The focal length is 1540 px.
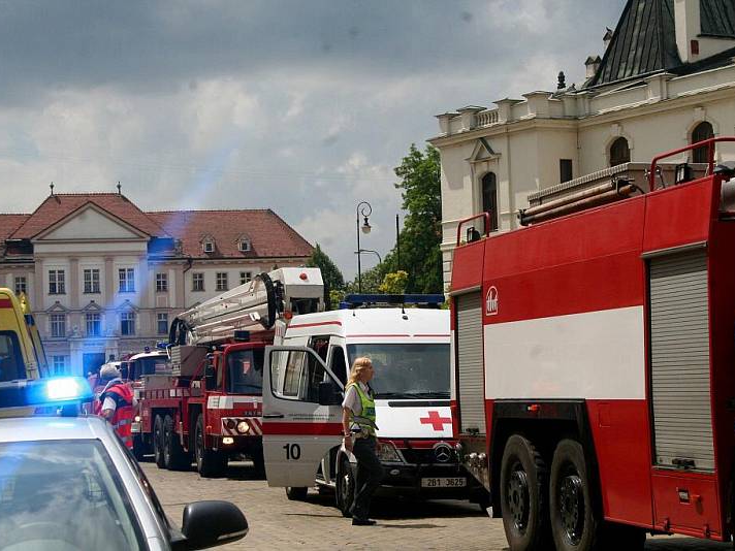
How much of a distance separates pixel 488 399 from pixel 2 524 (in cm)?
886

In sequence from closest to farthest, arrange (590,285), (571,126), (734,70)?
1. (590,285)
2. (734,70)
3. (571,126)

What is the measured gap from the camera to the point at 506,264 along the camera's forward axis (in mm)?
13615

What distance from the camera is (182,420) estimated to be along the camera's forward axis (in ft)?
95.5

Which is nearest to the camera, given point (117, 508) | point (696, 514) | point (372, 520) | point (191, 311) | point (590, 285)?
point (117, 508)

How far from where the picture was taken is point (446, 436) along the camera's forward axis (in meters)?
17.4

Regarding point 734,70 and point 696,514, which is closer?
point 696,514

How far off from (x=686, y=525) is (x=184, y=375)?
2012 centimetres

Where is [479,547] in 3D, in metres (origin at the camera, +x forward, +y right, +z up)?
(14.15, 1.03, -2.49)

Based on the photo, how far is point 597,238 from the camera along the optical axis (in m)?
11.6

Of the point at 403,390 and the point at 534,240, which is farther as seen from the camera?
the point at 403,390

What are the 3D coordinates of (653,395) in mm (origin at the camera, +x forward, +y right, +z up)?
(10426, 1935, -812)

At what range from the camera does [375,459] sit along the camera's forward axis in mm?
16515

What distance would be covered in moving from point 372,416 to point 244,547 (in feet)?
7.88

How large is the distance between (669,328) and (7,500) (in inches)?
226

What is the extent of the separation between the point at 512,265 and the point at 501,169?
66.1 m

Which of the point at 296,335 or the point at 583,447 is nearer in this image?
the point at 583,447

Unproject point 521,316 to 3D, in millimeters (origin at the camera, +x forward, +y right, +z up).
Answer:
(13099, 1310, -346)

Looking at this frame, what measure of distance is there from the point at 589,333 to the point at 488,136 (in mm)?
68772

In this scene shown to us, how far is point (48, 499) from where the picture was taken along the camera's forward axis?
555 cm

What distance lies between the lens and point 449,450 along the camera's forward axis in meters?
17.3

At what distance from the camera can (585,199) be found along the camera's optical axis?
1221 centimetres

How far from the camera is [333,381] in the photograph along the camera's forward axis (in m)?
18.6
